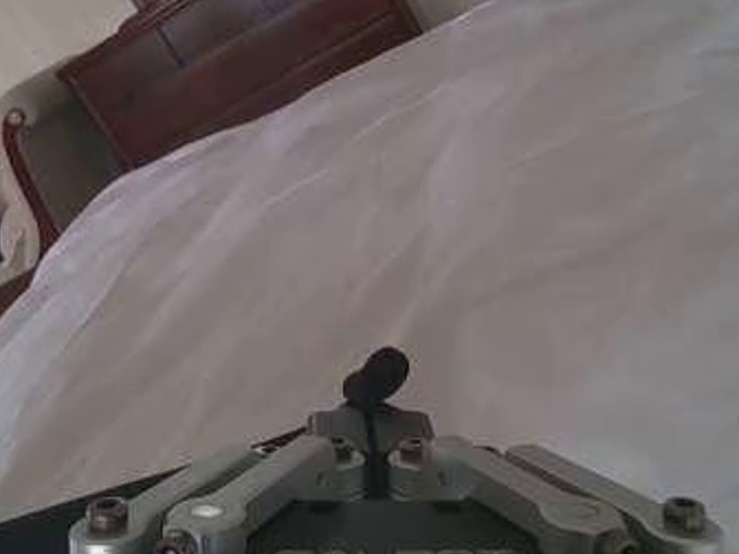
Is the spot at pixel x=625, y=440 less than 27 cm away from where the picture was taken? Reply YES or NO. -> NO.
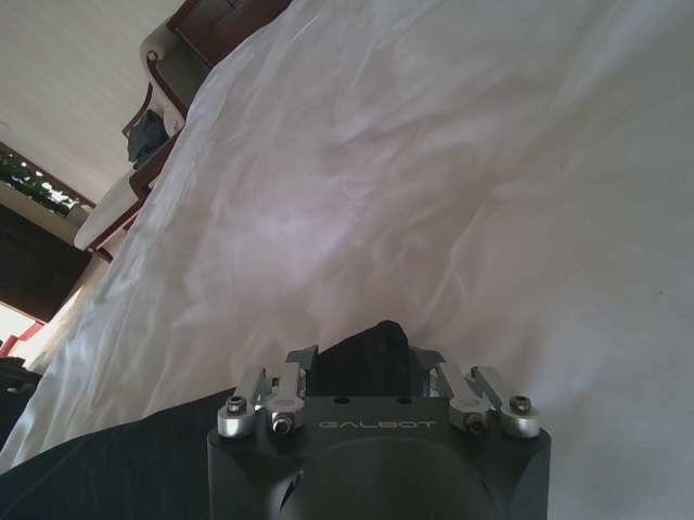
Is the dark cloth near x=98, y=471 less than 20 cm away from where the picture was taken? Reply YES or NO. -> NO.
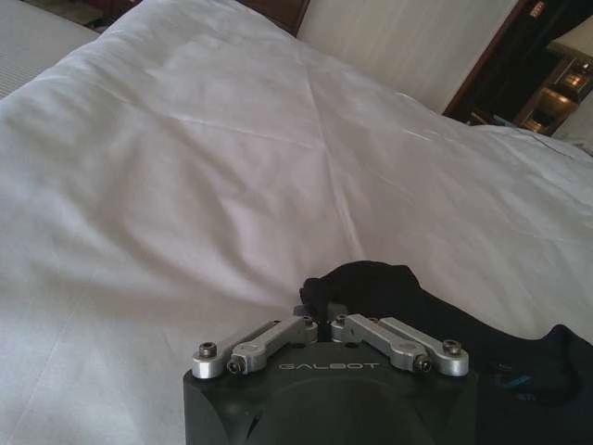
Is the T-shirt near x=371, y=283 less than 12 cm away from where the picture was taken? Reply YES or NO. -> NO.
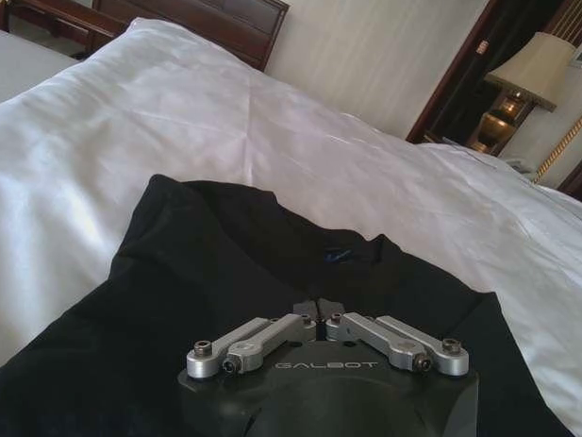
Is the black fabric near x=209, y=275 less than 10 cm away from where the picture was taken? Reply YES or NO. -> NO.
